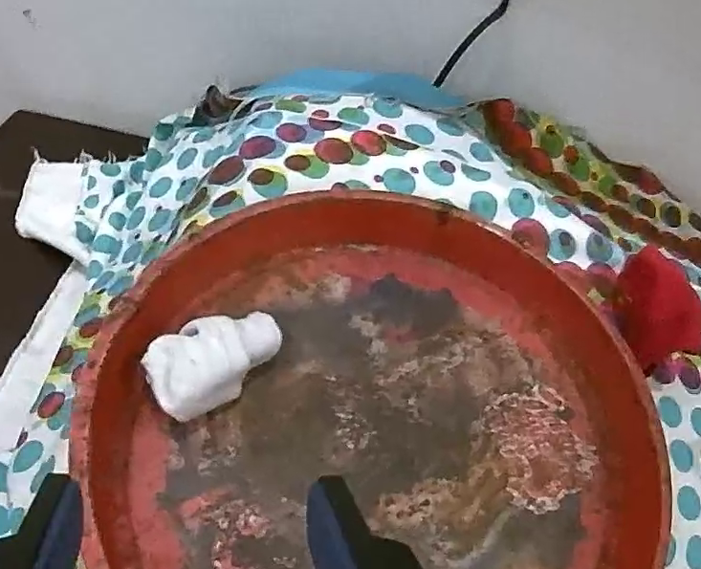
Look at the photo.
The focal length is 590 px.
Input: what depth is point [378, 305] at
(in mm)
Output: 365 millimeters
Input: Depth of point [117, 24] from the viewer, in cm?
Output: 53.5 centimeters
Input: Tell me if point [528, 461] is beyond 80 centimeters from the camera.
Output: no
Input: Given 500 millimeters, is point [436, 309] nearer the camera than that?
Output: yes
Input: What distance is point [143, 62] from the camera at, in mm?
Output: 567 millimeters
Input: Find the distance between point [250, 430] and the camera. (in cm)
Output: 29.5 centimeters
